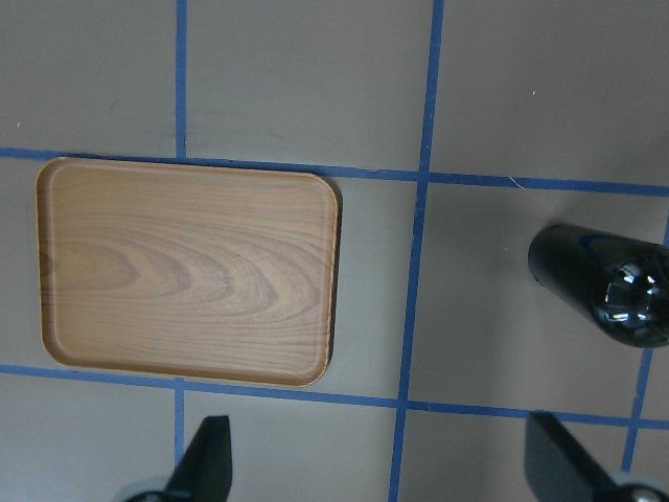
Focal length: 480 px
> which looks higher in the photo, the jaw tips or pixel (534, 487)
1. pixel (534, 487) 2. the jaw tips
2. the jaw tips
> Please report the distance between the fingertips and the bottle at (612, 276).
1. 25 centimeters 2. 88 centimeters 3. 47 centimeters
1. 25 centimeters
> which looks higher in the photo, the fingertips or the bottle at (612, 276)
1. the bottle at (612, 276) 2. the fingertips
1. the bottle at (612, 276)
